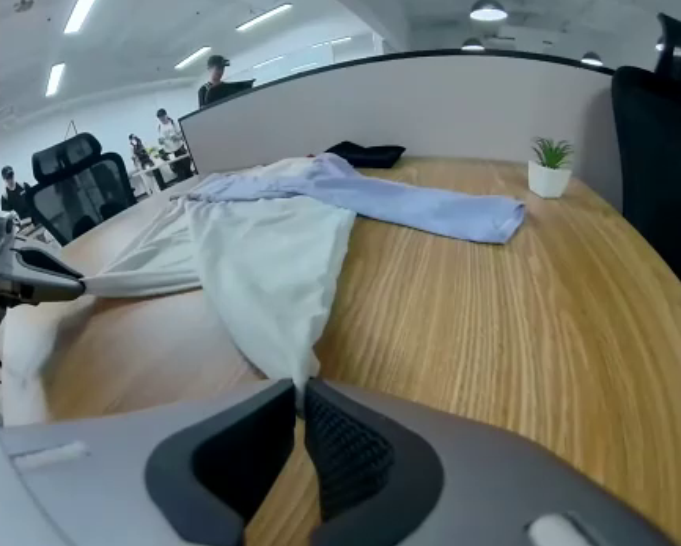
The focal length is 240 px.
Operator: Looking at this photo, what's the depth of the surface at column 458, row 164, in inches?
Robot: The surface at column 458, row 164 sits about 18.3 inches away.
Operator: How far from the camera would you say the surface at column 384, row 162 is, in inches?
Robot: Approximately 19.1 inches.
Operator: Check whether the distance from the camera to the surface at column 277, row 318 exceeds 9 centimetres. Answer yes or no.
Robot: yes
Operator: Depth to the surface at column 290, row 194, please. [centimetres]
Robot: The camera is 36.2 centimetres from the surface at column 290, row 194.
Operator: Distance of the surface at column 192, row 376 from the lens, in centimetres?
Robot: 13.2 centimetres.
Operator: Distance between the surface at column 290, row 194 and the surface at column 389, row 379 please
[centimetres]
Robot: About 31.6 centimetres.
